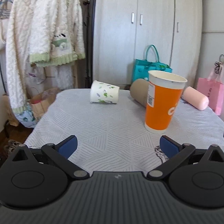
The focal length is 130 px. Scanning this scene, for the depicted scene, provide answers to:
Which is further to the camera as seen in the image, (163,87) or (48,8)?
(48,8)

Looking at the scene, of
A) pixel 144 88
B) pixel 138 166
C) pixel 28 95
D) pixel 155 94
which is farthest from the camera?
pixel 28 95

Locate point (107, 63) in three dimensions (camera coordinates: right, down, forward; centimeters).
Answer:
(-3.8, -40.7, 103.8)

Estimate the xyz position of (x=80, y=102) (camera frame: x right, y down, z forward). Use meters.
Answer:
(-0.102, -0.029, 0.408)

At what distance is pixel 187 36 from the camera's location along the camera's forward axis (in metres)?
0.913

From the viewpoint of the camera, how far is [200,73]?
1.052m

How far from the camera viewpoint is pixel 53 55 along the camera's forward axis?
65.7cm

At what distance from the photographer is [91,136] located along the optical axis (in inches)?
10.99

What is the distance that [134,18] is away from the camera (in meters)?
0.840

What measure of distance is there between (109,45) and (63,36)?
0.433m

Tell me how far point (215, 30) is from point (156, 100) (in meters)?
1.190

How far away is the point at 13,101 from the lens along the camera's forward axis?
0.701 m

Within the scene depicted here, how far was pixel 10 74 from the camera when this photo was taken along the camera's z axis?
2.038ft

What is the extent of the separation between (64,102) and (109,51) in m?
0.761

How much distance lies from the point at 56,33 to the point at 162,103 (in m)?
0.702

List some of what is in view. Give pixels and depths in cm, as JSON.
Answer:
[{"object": "tan cup", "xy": [138, 93], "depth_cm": 39.0}, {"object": "white cup", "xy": [104, 94], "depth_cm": 37.8}]

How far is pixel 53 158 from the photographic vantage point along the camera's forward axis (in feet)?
0.244

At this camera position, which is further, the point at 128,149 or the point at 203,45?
the point at 203,45
